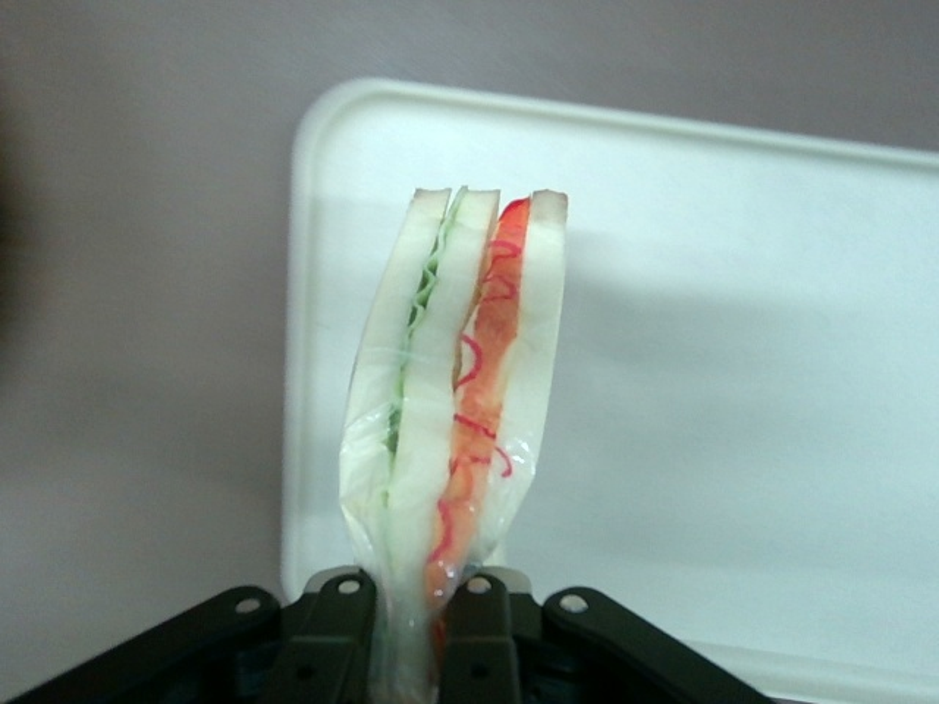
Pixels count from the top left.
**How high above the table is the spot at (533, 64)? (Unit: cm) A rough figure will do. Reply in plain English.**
Its height is 0 centimeters.

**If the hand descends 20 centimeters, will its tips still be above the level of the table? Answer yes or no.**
no

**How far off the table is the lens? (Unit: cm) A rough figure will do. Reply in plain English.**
The camera is at 25 centimeters.

